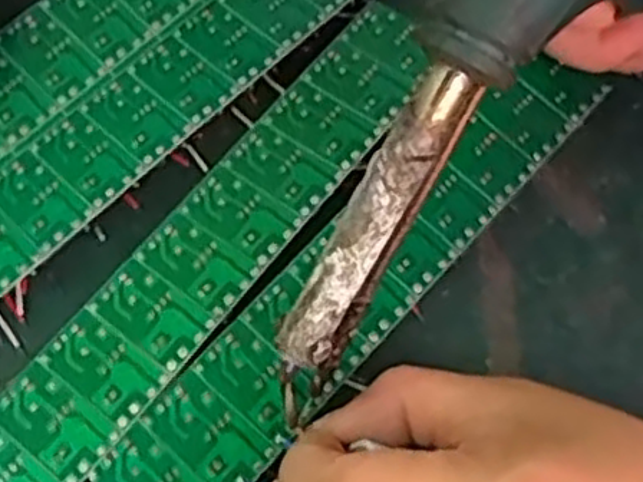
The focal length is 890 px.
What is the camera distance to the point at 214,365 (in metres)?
0.259

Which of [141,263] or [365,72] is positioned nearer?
[141,263]

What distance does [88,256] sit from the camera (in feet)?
0.927

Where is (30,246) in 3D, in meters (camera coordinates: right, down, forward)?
(-0.088, 0.002, 0.267)

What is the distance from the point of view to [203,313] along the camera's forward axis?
0.262m

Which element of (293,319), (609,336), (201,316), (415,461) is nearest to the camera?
(415,461)

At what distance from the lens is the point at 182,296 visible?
10.40 inches

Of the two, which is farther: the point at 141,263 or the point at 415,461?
the point at 141,263

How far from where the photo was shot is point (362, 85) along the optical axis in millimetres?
294

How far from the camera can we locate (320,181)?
0.279m

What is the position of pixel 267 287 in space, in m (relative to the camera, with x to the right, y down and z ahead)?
(-0.016, 0.014, 0.268)

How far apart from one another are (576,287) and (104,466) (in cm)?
15.7

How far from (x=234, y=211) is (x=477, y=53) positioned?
9.8 cm

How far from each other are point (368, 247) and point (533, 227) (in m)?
0.093

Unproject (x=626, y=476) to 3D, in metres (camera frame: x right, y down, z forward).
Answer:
(0.068, 0.053, 0.204)

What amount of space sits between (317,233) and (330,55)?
2.59 inches

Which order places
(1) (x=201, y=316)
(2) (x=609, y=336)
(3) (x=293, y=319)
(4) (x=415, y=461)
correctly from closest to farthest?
(4) (x=415, y=461), (3) (x=293, y=319), (1) (x=201, y=316), (2) (x=609, y=336)

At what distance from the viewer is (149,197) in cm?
28.9

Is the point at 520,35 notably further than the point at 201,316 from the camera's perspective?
No

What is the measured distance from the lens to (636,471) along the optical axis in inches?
8.23

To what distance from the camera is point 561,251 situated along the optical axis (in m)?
0.296

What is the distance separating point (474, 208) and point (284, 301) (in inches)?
2.63

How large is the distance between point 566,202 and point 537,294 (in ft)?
0.112
